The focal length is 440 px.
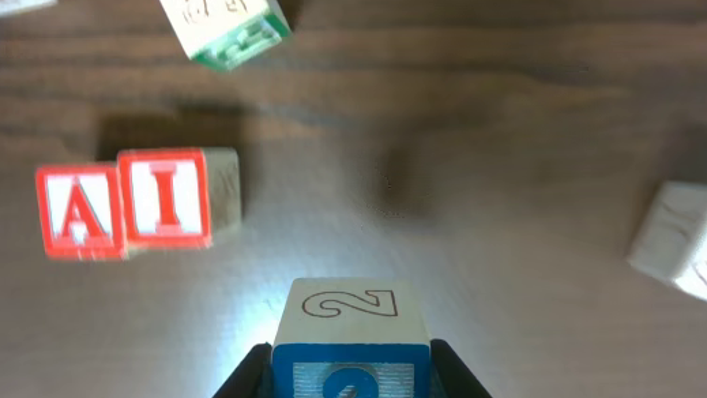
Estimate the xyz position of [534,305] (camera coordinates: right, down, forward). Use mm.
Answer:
(66, 39, 162)

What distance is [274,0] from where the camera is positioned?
0.149 meters

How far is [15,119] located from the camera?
173 mm

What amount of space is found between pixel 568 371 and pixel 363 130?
4.61 inches

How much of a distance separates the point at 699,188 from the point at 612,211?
2.7 cm

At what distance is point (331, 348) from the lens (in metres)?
0.079

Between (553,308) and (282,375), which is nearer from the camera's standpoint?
(282,375)

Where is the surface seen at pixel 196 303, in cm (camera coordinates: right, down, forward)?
(-6.3, 4.2, 17.4)

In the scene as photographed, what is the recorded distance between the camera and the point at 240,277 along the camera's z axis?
6.73 inches

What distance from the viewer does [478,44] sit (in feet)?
0.506

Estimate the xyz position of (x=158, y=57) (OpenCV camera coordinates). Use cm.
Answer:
(-7.3, -5.3, 16.5)

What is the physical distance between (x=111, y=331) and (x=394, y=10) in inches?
6.63

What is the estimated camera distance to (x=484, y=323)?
16.4cm

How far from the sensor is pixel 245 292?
0.172 metres

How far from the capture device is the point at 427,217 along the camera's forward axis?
6.38 inches

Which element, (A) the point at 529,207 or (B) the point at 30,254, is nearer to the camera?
(A) the point at 529,207

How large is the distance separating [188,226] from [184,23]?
0.203 feet

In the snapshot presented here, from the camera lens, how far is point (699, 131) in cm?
15.1

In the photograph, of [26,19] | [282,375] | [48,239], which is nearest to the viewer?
[282,375]

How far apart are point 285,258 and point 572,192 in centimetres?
10.7

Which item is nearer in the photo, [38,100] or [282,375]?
[282,375]

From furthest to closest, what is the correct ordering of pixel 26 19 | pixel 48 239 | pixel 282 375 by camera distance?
pixel 26 19, pixel 48 239, pixel 282 375
